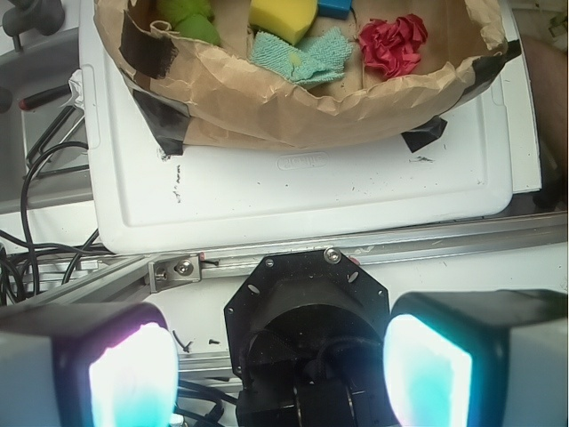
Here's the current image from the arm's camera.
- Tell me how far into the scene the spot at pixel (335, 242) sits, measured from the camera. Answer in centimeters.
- Estimated at 25.7 centimeters.
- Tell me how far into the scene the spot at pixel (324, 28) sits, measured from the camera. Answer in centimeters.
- Estimated at 22.5 centimeters.
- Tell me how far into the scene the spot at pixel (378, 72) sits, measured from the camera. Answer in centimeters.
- Estimated at 22.5 centimeters.
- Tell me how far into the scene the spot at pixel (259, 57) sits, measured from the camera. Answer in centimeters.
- Estimated at 21.7 centimeters.
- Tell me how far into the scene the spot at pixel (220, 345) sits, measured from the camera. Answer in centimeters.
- Estimated at 27.0 centimeters.
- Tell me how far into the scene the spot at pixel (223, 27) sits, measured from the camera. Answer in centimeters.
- Estimated at 22.7 centimeters.
